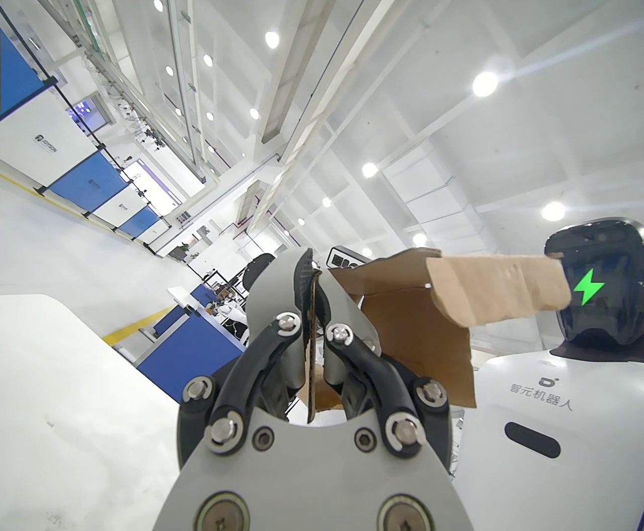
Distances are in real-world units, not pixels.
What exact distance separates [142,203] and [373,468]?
6.078m

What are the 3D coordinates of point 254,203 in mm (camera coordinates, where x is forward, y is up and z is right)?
(6948, 1975, -1714)

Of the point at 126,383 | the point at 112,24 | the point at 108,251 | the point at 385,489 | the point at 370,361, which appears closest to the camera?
the point at 385,489

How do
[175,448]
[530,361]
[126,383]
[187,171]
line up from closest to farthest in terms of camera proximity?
[530,361] < [175,448] < [126,383] < [187,171]

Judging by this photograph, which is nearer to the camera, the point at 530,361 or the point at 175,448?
the point at 530,361

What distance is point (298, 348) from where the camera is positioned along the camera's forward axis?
0.089 m

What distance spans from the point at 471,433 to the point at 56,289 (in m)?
2.769

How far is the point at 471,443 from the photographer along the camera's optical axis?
35.5 centimetres

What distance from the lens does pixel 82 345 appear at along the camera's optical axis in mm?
469

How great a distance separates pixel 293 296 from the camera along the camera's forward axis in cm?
10.2

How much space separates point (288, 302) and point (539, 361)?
452 millimetres

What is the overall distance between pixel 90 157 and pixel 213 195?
237.6cm

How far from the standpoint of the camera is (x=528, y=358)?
366mm

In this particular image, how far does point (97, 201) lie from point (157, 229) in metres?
1.843

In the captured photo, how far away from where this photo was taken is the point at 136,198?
4.585m

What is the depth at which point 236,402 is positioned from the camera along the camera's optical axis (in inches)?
2.60

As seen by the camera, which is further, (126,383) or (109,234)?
(109,234)

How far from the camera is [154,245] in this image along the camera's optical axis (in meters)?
5.793

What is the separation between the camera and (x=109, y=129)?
5.231 meters

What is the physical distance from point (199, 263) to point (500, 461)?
6.941 meters

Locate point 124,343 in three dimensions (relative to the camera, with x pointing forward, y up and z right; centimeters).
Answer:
(209.3, -64.0, -170.5)

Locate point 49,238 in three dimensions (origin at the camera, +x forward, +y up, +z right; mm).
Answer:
(2357, 356, -2801)

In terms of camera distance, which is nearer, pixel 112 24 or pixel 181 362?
pixel 181 362
